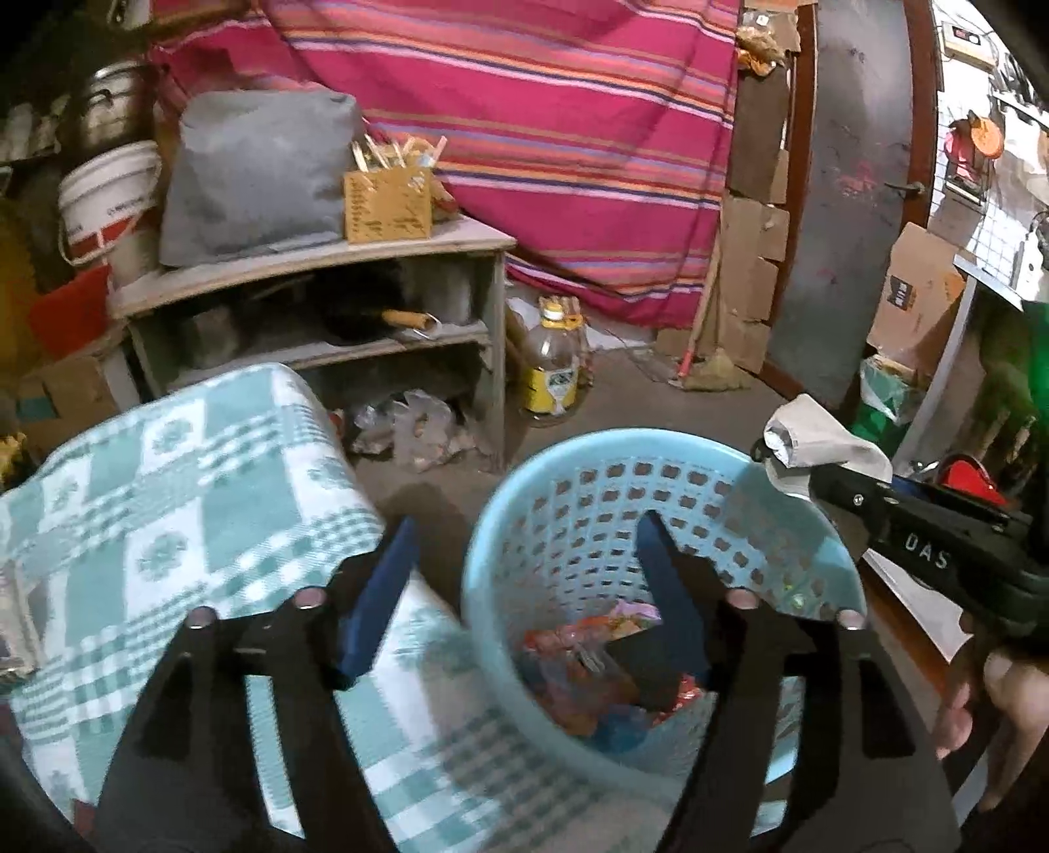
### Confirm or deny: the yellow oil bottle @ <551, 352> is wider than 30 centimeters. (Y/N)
N

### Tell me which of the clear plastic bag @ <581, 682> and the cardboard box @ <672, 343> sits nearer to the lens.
The clear plastic bag

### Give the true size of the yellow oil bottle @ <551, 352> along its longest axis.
34.3 centimeters

